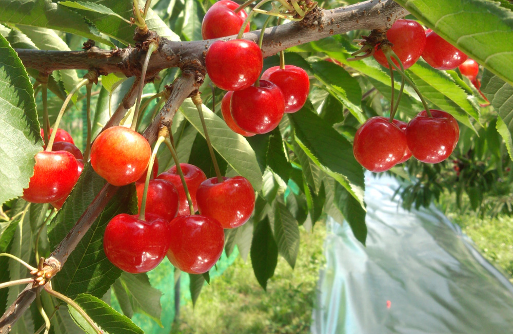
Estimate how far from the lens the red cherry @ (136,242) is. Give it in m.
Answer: Around 0.168 m.
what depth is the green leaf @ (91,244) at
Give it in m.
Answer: Depth: 0.191 m.
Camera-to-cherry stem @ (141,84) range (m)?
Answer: Roughly 0.177 m.
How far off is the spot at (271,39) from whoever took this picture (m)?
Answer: The spot at (271,39) sits about 0.212 m away.
